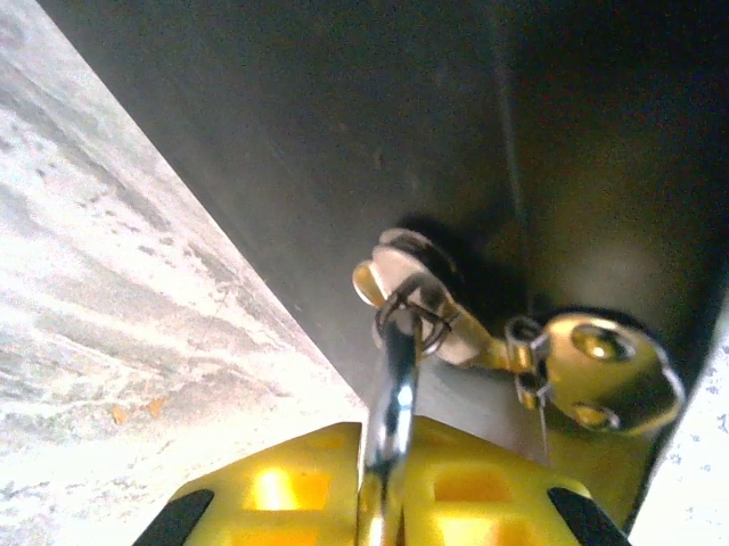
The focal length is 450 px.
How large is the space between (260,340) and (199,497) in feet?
0.19

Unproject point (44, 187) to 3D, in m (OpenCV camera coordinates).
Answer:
(-0.050, -0.014, 0.069)

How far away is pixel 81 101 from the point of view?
7.0 cm

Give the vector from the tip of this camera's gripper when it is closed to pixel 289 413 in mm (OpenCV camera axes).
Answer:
(-24, 8, 42)

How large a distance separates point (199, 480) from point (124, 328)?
36 millimetres

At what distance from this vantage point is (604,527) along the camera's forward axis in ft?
0.17

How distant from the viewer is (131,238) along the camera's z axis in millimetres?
82

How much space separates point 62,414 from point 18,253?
0.03 metres

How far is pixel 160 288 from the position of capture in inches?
3.54

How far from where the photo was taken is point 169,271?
9.0 centimetres

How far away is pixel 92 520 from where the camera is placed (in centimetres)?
9.4

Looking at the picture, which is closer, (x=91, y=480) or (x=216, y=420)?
(x=91, y=480)

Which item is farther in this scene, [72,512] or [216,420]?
[216,420]

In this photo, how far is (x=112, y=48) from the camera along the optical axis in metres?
0.07

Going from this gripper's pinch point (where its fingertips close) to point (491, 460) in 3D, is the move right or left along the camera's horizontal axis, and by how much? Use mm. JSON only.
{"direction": "right", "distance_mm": 18}

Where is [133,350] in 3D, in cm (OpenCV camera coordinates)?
(-4.6, 1.6, 9.0)

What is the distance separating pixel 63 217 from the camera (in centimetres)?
7.3

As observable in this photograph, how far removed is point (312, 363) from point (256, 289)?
37 mm

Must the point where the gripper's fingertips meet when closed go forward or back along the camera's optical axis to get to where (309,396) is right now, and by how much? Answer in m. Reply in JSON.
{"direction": "forward", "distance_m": 0.047}

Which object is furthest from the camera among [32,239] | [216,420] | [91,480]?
[216,420]

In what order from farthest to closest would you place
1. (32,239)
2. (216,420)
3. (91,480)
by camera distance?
(216,420) → (91,480) → (32,239)

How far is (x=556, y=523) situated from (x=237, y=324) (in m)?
0.08

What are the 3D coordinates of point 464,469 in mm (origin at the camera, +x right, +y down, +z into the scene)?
(15, 29, 67)

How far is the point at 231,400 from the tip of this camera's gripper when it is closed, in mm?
42

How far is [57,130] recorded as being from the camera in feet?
0.23

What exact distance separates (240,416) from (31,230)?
0.07 m

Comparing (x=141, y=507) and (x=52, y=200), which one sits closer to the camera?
(x=52, y=200)
